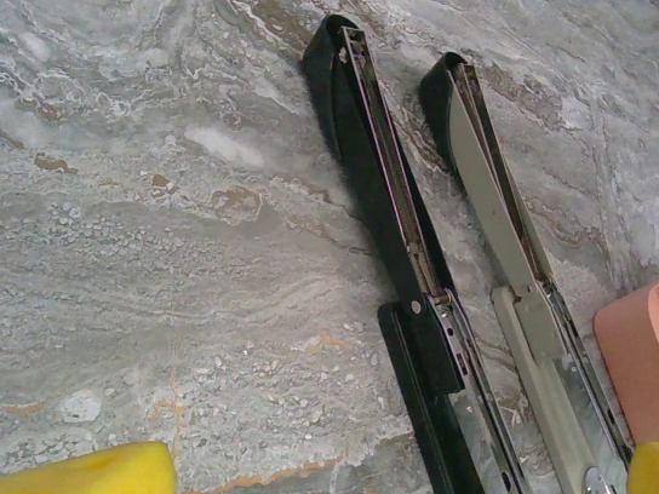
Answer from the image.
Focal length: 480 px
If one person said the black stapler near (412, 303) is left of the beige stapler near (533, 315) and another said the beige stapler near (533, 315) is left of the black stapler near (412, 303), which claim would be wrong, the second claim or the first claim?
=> The second claim
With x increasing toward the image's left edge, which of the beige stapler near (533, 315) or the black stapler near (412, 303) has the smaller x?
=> The beige stapler
